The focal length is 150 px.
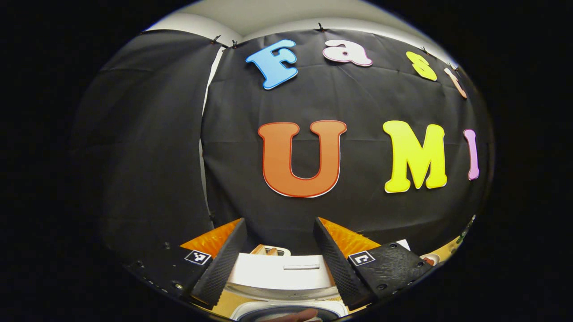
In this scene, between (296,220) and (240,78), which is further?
(240,78)

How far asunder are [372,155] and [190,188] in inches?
26.60

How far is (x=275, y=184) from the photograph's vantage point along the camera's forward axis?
0.48m

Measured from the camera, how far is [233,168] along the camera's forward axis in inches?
20.17

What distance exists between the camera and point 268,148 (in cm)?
50.2

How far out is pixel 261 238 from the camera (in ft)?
1.56

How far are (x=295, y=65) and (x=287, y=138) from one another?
1.260 ft

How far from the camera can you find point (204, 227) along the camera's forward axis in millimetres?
480

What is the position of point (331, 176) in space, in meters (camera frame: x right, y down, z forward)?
(0.146, 0.048, 0.440)

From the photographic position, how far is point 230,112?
1.727ft

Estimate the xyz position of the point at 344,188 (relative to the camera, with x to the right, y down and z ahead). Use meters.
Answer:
(0.187, 0.093, 0.428)

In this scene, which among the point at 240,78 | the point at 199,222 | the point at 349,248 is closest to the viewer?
the point at 349,248

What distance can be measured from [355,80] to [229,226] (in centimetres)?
60.6

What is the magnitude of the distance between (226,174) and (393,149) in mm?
616

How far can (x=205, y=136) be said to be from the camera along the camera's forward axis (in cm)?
52.7

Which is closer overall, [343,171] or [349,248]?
[349,248]

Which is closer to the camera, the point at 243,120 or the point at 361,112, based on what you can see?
the point at 361,112

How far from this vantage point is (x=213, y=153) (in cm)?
52.3

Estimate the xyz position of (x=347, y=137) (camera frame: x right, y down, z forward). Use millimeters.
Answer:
(200, -97, 431)

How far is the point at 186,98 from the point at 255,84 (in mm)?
313

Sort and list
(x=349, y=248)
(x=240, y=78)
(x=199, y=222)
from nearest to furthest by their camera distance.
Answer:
1. (x=349, y=248)
2. (x=199, y=222)
3. (x=240, y=78)

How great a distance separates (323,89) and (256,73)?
0.33 m

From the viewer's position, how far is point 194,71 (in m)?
0.43
